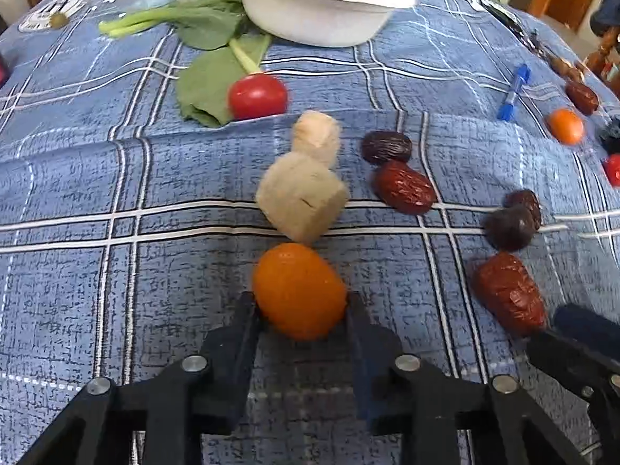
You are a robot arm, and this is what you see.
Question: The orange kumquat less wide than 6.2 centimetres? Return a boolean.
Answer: true

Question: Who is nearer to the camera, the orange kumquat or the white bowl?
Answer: Going with the orange kumquat.

